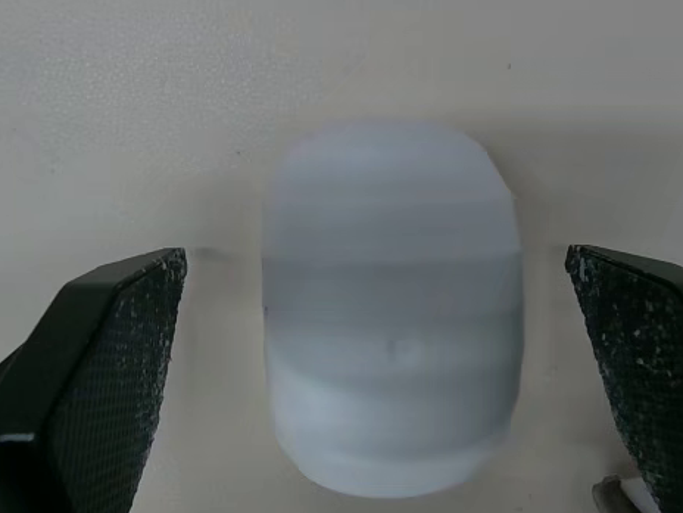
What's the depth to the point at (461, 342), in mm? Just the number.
90

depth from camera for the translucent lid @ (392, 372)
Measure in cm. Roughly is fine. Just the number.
9

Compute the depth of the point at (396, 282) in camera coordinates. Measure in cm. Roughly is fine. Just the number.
9

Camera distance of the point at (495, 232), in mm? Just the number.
92

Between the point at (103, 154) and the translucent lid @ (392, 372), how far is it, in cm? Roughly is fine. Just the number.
8

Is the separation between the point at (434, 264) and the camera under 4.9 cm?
nope

